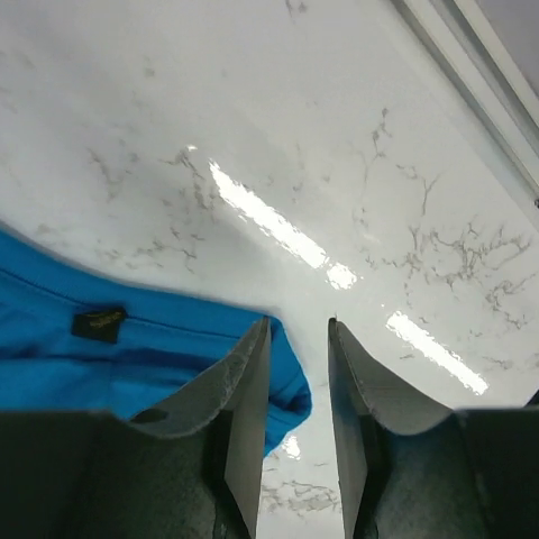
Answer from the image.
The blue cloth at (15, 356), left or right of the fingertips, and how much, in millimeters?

left by 104 millimeters

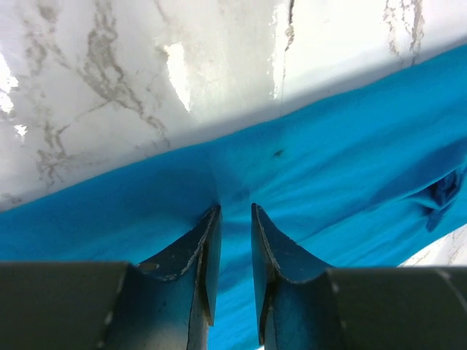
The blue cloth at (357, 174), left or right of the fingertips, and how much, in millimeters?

right by 78 millimeters

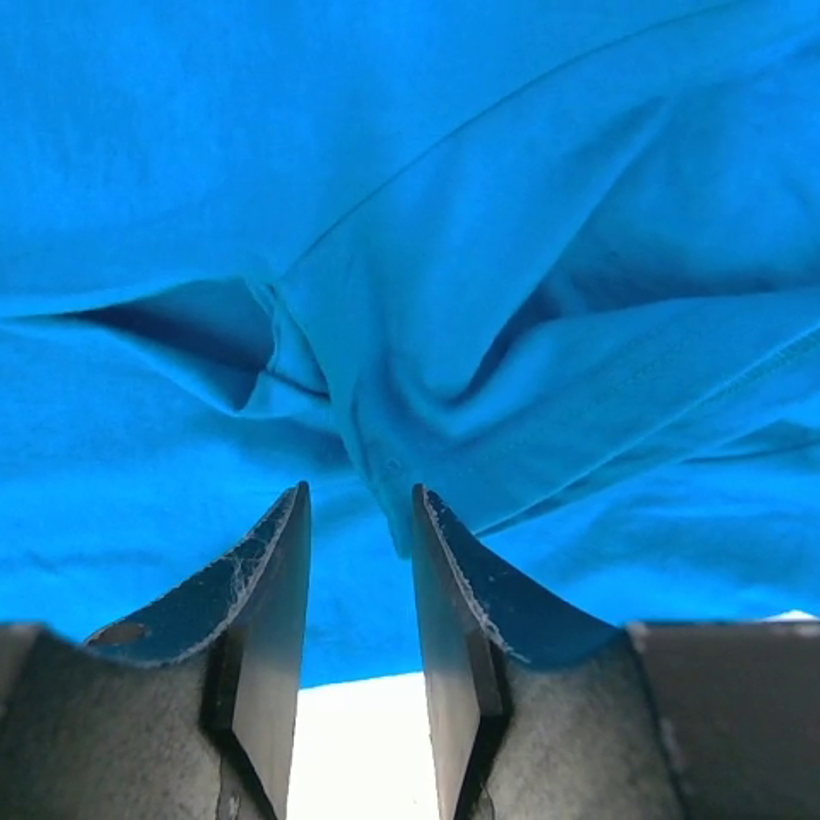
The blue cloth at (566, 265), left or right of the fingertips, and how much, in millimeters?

right by 54 millimeters

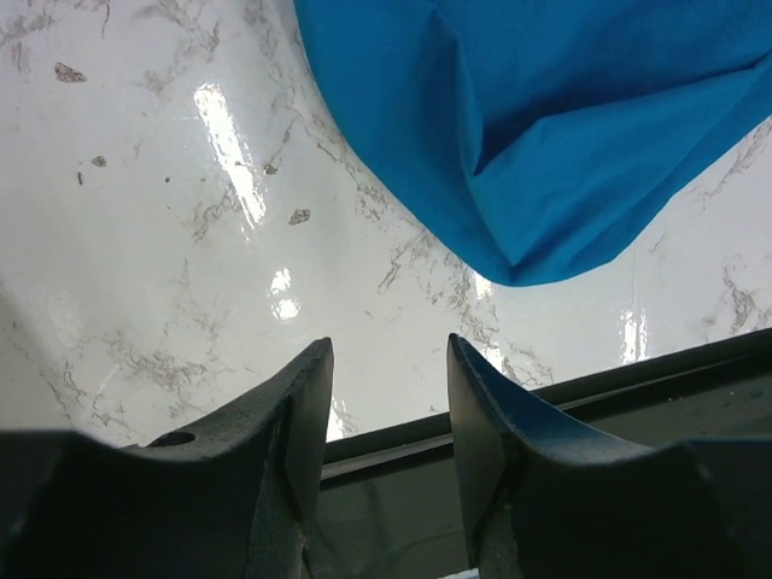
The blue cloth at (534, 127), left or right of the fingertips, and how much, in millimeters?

right by 57 millimeters

